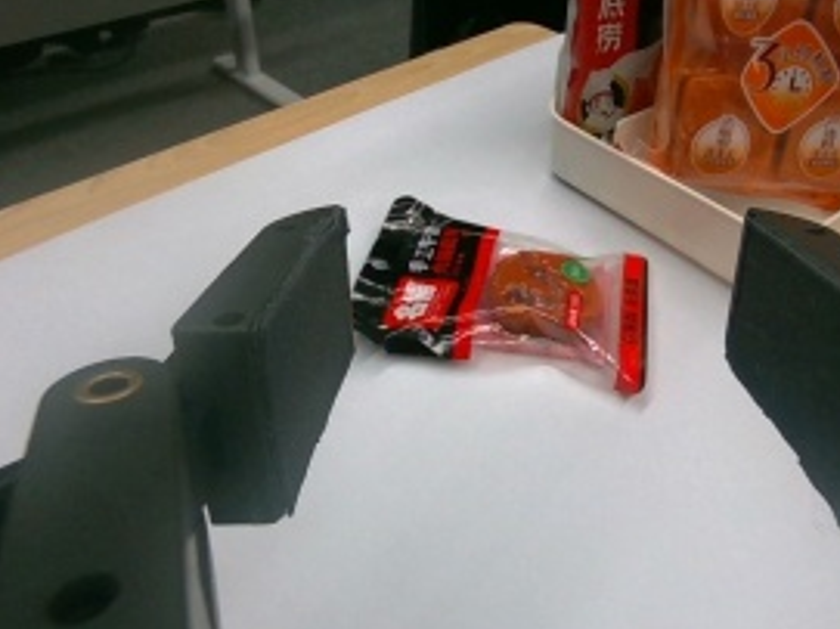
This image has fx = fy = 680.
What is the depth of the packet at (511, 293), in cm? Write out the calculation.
Actual span ≈ 15.4 cm
Edge pixels: (364, 268), (645, 316)
Span in the image = √((645 - 364)² + (316 - 268)²) = 285 px
Depth = focal length · actual span / span in the image = 680 · 15.4 / 285 = 36.7 cm
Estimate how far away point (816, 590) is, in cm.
26.9
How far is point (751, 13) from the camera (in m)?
0.364
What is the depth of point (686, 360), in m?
0.356
